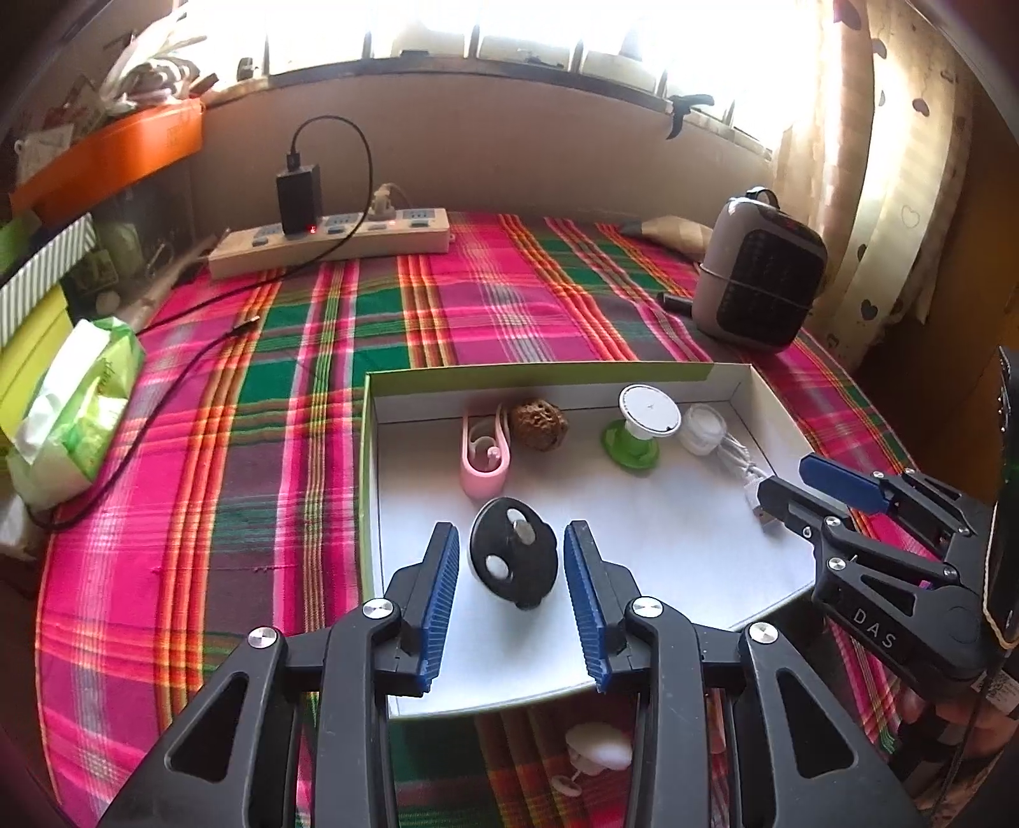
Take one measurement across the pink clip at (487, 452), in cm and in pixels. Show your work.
Physical size ~ 2.2 cm
Opposite edges: (461, 452), (509, 452)
Size in pixels = 509 - 461 = 48 px
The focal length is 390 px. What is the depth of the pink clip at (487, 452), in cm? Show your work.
Distance = focal length * physical size / size in pixels = 390 * 2.2 / 48 = 17.9 cm
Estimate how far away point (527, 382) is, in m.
0.199
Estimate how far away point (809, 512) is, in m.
0.132
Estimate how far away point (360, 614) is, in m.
0.074
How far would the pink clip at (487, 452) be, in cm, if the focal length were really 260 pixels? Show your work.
Distance = focal length * physical size / size in pixels = 260 * 2.2 / 48 = 11.9 cm
